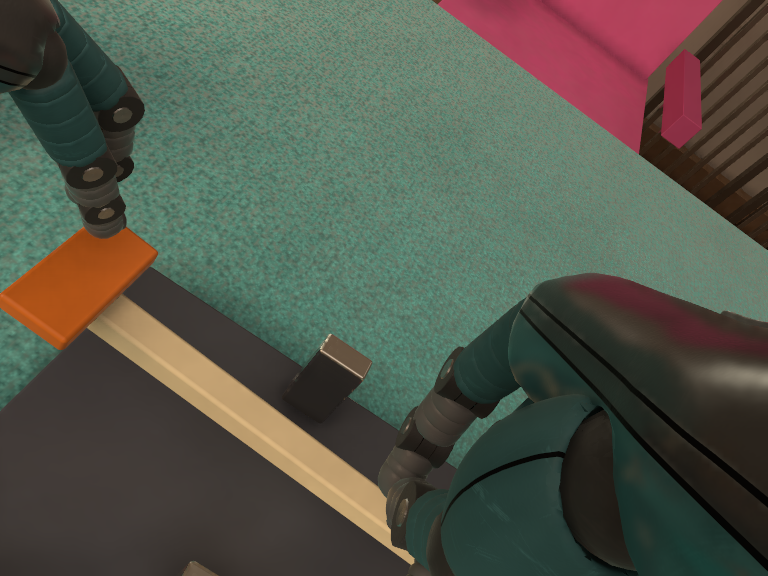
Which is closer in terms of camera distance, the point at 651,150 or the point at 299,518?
the point at 299,518

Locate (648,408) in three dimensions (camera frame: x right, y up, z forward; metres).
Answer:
(0.033, -0.015, 0.075)

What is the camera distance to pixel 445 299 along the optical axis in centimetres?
52.9

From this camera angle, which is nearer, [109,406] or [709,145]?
[109,406]

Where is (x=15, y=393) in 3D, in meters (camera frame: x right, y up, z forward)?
(-0.201, -0.058, 0.332)

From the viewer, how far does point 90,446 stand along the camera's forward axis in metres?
0.312

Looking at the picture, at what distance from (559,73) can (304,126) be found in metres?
0.984

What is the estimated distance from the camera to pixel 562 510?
8.5 centimetres

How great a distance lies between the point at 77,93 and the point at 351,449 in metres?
0.273

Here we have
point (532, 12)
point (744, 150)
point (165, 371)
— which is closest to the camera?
point (165, 371)

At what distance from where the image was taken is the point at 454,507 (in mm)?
106

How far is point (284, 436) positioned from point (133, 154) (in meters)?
0.287

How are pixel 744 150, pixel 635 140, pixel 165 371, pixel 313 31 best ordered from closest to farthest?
pixel 165 371 → pixel 313 31 → pixel 635 140 → pixel 744 150

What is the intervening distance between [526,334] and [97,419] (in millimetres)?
273

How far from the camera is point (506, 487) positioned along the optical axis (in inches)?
3.60

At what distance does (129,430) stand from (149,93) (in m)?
0.301

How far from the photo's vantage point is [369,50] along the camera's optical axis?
69.8 centimetres

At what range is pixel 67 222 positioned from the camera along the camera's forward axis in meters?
0.403

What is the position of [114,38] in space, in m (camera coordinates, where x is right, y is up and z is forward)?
(-0.229, 0.212, 0.519)

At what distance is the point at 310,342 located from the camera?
0.440 m

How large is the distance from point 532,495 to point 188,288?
1.202 ft

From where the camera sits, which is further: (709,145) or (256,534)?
(709,145)

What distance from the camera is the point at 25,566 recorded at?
0.272 m
